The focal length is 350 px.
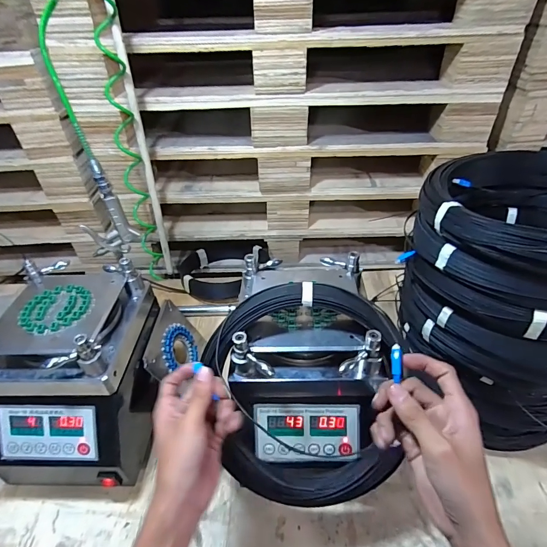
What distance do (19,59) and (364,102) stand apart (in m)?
0.801

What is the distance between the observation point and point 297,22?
2.394 feet

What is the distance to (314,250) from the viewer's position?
3.727 feet

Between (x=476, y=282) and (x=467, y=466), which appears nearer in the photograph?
(x=467, y=466)

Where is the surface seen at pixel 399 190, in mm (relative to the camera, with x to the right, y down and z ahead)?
(345, -228, 967)

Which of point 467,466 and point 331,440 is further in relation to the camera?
point 331,440

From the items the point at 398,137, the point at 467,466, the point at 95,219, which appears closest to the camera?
the point at 467,466

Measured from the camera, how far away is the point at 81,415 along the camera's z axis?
0.531 meters

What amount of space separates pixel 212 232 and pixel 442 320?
735mm

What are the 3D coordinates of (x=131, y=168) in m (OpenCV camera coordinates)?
(-0.358, -0.265, 0.884)

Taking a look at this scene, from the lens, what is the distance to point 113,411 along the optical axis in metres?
0.544

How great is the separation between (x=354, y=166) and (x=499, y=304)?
79.0cm

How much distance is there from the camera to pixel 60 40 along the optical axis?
775 millimetres

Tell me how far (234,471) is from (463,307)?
1.294ft

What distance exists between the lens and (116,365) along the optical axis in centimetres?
53.4

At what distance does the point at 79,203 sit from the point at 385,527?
1.056 meters

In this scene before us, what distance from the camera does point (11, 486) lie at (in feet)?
2.041

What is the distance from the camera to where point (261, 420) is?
1.684ft

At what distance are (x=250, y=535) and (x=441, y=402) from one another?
15.84 inches

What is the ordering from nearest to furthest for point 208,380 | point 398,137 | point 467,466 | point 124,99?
point 467,466
point 208,380
point 124,99
point 398,137

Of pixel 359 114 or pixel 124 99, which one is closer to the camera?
pixel 124 99

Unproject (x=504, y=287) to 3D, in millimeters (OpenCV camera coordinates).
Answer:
(284, 17, 433)

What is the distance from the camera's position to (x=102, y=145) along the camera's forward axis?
0.910 metres
